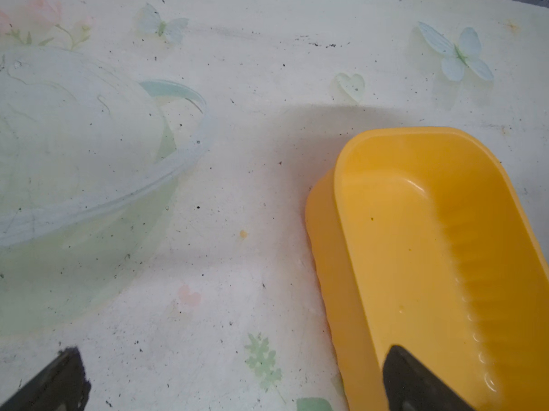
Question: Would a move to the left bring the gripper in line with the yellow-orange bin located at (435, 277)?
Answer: No.

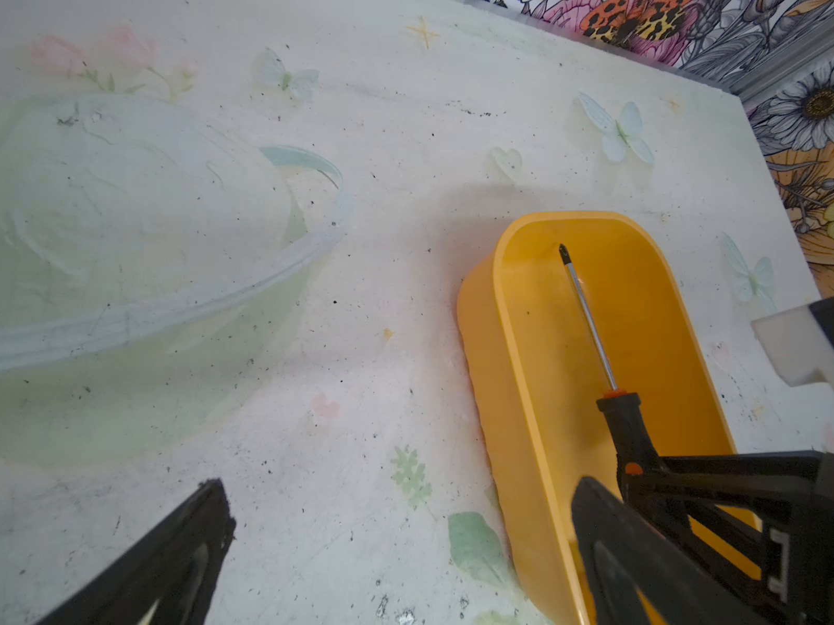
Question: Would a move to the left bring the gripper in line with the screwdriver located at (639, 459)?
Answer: No.

